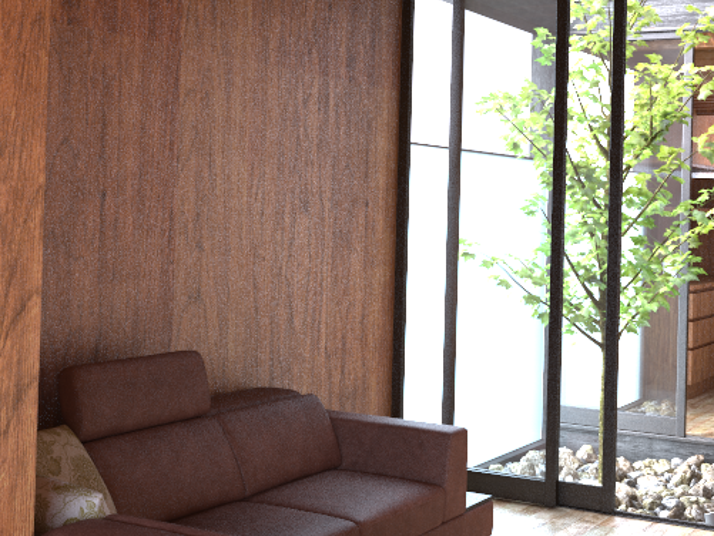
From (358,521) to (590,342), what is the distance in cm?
187

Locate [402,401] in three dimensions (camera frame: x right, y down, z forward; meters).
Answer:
(0.20, 0.59, 5.74)

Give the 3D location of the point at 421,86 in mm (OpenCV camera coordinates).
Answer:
(287, -815, 5653)

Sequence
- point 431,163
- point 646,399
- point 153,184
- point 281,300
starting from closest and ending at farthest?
point 153,184 → point 281,300 → point 431,163 → point 646,399

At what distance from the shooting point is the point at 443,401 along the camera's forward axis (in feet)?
18.5

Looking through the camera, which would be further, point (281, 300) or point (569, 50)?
point (569, 50)

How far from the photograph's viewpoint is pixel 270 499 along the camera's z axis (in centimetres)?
400

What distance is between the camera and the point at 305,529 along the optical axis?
144 inches

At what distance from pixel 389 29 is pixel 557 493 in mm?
2118

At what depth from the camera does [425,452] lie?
442 cm

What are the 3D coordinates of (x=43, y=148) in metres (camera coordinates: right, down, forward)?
(-0.61, -0.23, 2.44)

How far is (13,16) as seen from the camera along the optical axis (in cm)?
234

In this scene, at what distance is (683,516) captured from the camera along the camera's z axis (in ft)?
18.8

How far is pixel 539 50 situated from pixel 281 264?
1.50 metres

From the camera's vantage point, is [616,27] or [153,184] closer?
[153,184]

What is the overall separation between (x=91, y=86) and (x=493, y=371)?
243 centimetres

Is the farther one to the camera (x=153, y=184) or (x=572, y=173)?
(x=572, y=173)

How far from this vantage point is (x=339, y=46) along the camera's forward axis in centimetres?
518

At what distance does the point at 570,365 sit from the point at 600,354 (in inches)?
5.5

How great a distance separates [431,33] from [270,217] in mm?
1375

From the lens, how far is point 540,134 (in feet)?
17.7

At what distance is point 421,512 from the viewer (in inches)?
164

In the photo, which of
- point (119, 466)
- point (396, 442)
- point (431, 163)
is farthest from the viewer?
point (431, 163)
